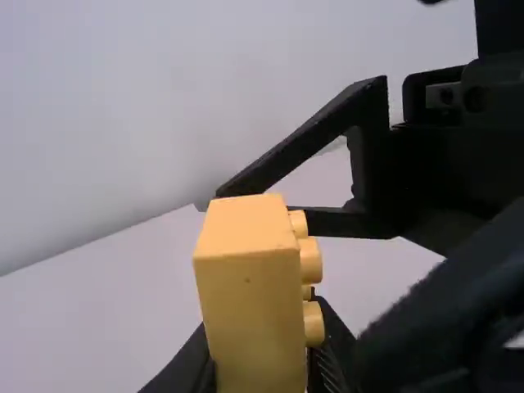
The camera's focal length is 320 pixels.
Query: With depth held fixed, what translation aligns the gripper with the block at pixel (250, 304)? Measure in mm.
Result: left by 4, up by 29
